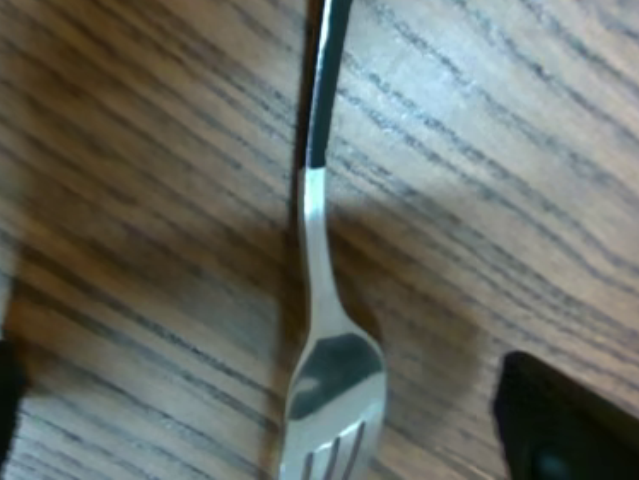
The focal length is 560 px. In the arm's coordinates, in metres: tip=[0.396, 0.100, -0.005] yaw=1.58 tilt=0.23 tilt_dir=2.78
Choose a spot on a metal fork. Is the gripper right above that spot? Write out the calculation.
Metal fork: at (339, 376)
Going straight down, the gripper lands at: (252, 356)
Offset right in the image ≈ 0.016 m
Offset up in the image ≈ -0.003 m
Image right, in the arm's axes = (cos(yaw), sin(yaw)) = (cos(1.58), sin(1.58)) = (-0.009, 1.000)
Image up, in the arm's axes = (-sin(yaw), cos(yaw)) = (-1.000, -0.009)
Move = offset right · image right + offset up · image up = 0.016 · (-0.009, 1.000) + (-0.003) · (-1.000, -0.009) = (0.003, 0.016) m
Target = tip + move = (0.396, 0.100) + (0.003, 0.016) = (0.399, 0.116) m
Distance to move = √(0.003² + 0.016²) = 0.016 m
Lined up (within 0.02 m)? 0.016 < 0.02, so yes
